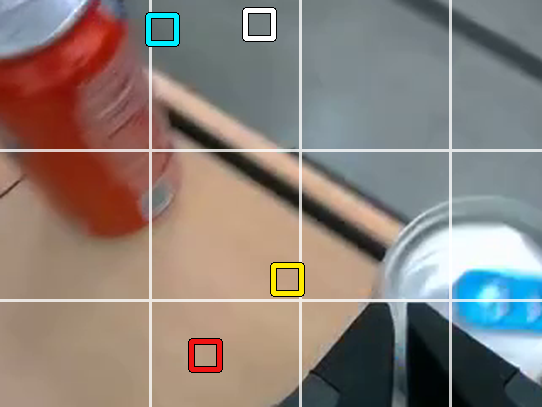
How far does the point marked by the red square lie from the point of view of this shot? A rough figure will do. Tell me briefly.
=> Looks like 25 centimetres.
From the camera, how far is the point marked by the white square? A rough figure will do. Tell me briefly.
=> About 158 centimetres.
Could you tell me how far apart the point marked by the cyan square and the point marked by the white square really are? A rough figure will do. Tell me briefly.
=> ~26 centimetres
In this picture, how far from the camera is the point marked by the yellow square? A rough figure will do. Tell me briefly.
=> 27 centimetres.
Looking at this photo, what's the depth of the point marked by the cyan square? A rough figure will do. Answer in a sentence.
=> It's 158 centimetres away.
